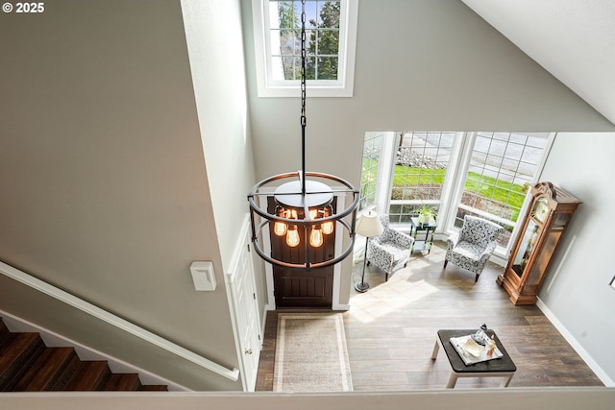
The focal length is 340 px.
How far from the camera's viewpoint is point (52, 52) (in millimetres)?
1767

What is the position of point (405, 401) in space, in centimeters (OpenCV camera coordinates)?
(11, 21, 37)

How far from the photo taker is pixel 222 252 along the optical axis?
2.46m

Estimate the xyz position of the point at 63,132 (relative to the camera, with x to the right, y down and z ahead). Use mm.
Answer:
(-1431, -423, 1990)

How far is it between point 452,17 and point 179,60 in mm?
2637

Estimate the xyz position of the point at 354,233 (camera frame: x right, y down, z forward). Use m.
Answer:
(0.27, 0.17, 1.97)

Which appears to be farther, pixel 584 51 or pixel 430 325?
pixel 430 325

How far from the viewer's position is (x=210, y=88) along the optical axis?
87.3 inches

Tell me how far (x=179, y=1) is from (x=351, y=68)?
199cm

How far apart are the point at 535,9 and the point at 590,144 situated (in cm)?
261

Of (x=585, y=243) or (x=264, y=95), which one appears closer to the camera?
(x=264, y=95)

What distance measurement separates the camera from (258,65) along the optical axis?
3.37 m

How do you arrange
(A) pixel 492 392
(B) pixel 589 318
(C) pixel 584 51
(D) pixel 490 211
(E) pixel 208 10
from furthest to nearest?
(D) pixel 490 211, (B) pixel 589 318, (C) pixel 584 51, (E) pixel 208 10, (A) pixel 492 392

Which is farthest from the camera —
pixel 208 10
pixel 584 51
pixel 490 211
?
pixel 490 211

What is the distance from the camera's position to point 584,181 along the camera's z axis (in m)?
4.27

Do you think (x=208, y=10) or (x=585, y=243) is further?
(x=585, y=243)

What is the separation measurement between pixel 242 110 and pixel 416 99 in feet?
5.80

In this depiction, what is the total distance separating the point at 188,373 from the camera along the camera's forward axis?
115 inches

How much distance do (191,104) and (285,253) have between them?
9.29ft

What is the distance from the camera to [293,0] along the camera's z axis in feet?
10.8

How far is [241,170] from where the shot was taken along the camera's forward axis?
3180 millimetres

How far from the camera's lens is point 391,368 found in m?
4.09

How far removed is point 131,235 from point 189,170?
691 mm
